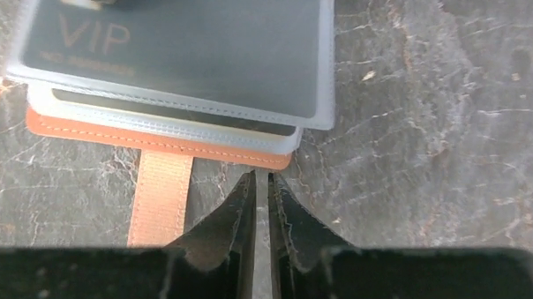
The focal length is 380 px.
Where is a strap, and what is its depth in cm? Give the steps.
Position in the image: (159, 204)
Edges: (134, 197), (185, 204)
Apparent size = sqrt((185 - 134)^2 + (204 - 197)^2) = 51 px
True size: about 2.2 cm
Distance = focal length * true size / apparent size = 380 * 2.2 / 51 = 16.4 cm
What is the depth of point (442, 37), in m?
0.166
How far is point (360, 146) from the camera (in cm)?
17.7
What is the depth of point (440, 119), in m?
0.180
